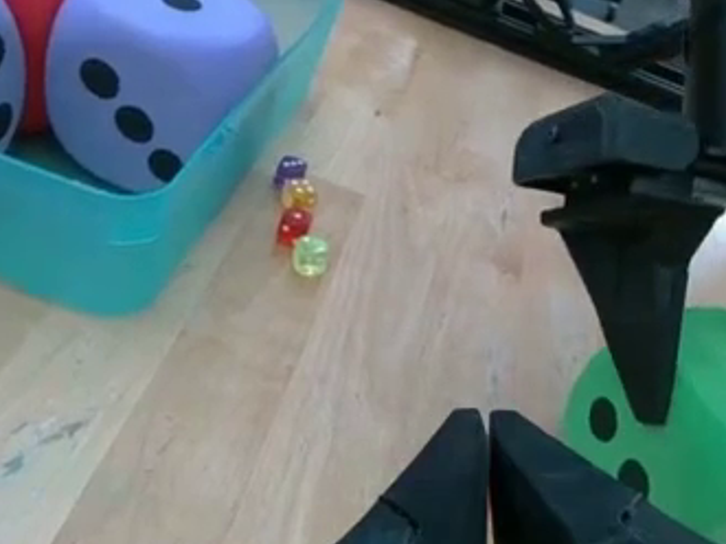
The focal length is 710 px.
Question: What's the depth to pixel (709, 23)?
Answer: 24.3 centimetres

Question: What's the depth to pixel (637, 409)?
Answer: 22.8 centimetres

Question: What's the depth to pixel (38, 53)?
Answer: 31.3 centimetres

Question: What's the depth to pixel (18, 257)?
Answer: 26.8 centimetres

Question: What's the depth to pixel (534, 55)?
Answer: 60.3 centimetres

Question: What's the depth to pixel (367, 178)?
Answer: 40.5 centimetres

